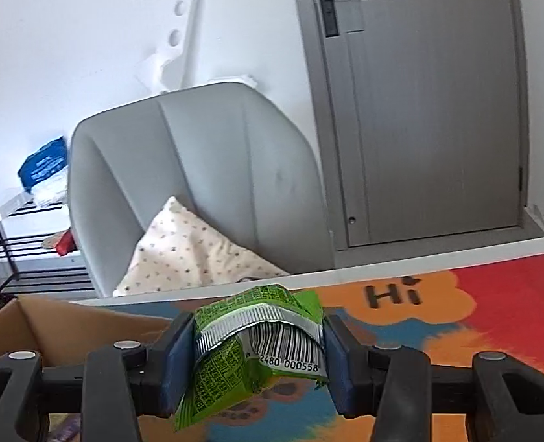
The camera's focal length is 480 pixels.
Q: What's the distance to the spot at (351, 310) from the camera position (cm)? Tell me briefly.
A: It's roughly 42.6 centimeters from the lens.
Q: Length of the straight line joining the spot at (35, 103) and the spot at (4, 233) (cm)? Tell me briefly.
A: I'd say 68.3 centimeters.
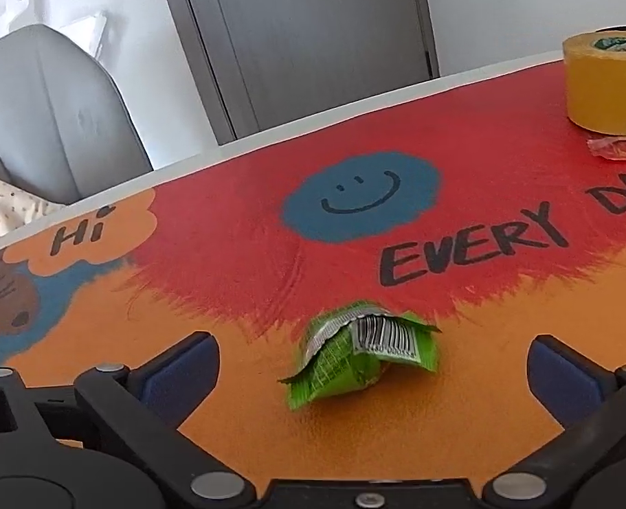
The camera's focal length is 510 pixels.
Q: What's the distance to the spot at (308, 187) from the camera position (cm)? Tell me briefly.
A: It's roughly 31.7 centimeters from the lens.
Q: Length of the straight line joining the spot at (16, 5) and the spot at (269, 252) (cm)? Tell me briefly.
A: I'd say 163.4 centimeters.
